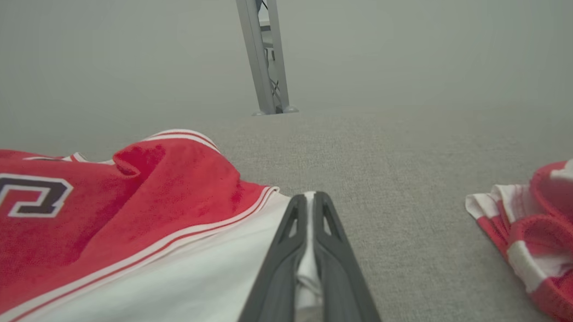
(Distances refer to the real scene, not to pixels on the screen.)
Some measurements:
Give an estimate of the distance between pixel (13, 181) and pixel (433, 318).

Somewhere around 22 cm.

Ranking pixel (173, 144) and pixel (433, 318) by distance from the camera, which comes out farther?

It's pixel (173, 144).

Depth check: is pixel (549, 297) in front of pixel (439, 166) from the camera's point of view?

yes

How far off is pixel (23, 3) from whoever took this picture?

Close to 54 cm.

